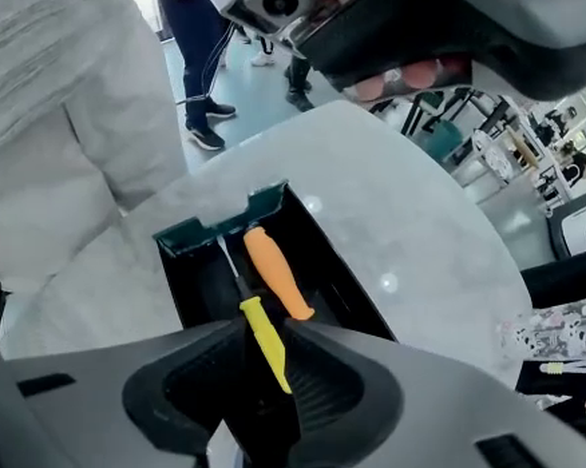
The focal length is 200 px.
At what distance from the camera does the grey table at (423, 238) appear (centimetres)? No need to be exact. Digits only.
29
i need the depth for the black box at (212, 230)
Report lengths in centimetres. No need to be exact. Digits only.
18
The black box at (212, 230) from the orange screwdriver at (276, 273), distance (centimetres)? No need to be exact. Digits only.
8
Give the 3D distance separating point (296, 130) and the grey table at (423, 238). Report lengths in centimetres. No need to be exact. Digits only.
26
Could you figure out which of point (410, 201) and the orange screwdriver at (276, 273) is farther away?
point (410, 201)
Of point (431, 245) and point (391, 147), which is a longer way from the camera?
point (391, 147)
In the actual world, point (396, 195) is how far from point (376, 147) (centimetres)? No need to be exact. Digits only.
10
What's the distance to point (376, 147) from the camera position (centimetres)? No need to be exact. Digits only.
34
